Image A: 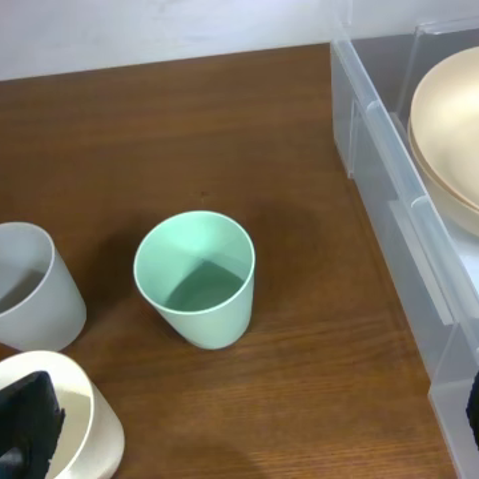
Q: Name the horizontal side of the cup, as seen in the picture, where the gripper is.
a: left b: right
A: b: right
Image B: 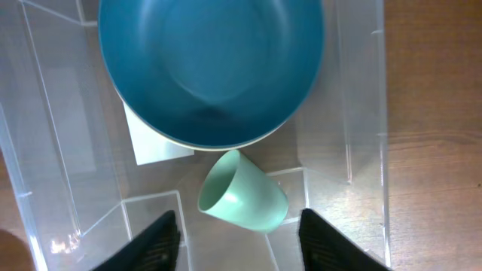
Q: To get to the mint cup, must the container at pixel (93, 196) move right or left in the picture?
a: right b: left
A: a: right
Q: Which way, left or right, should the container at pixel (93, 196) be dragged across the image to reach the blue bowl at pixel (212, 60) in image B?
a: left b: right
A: b: right
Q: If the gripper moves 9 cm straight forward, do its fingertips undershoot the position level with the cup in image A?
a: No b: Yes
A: b: Yes
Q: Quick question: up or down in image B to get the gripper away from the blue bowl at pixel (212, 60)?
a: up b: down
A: b: down
